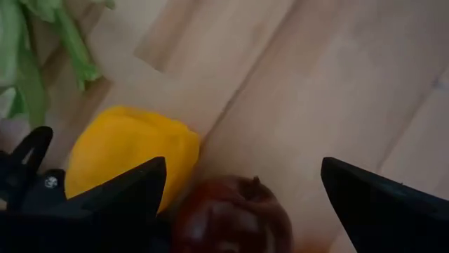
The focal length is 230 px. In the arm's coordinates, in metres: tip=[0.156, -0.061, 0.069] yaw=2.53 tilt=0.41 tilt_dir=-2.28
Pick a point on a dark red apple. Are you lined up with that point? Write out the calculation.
Dark red apple: at (231, 214)
Going straight down, the gripper lands at: (234, 157)
Offset right in the picture ≈ -0.006 m
Offset up in the picture ≈ -0.026 m
Picture right, in the arm's axes = (cos(yaw), sin(yaw)) = (cos(2.53), sin(2.53)) = (-0.819, 0.574)
Picture up, in the arm's axes = (-sin(yaw), cos(yaw)) = (-0.574, -0.819)
Move = offset right × picture right + offset up × picture up = -0.006 × (-0.819, 0.574) + (-0.026) × (-0.574, -0.819) = (0.020, 0.018) m
Target = tip + move = (0.156, -0.061) + (0.020, 0.018) = (0.176, -0.043) m
Length of the move = √(0.020² + 0.018²) = 0.027 m
Lined up (within 0.02 m)? 0.027 ≥ 0.02, so no
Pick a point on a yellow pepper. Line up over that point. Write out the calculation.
Yellow pepper: at (126, 151)
Going straight down, the gripper lands at: (234, 157)
Offset right in the picture ≈ -0.064 m
Offset up in the picture ≈ 0.008 m
Picture right, in the arm's axes = (cos(yaw), sin(yaw)) = (cos(2.53), sin(2.53)) = (-0.819, 0.574)
Picture up, in the arm's axes = (-sin(yaw), cos(yaw)) = (-0.574, -0.819)
Move = offset right × picture right + offset up × picture up = -0.064 × (-0.819, 0.574) + 0.008 × (-0.574, -0.819) = (0.048, -0.043) m
Target = tip + move = (0.156, -0.061) + (0.048, -0.043) = (0.204, -0.104) m
Length of the move = √(0.048² + (-0.043)²) = 0.064 m
Lined up before moving (within 0.02 m)? 0.064 ≥ 0.02, so no
